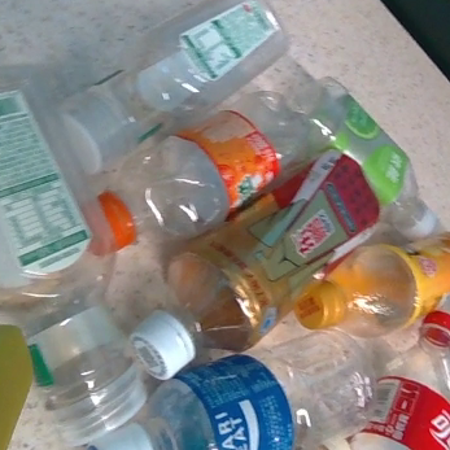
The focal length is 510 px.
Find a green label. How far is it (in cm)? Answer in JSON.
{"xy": [217, 43], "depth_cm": 29.7}
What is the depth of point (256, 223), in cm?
28.2
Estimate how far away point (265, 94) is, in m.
0.333
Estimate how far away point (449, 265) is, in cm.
39.2
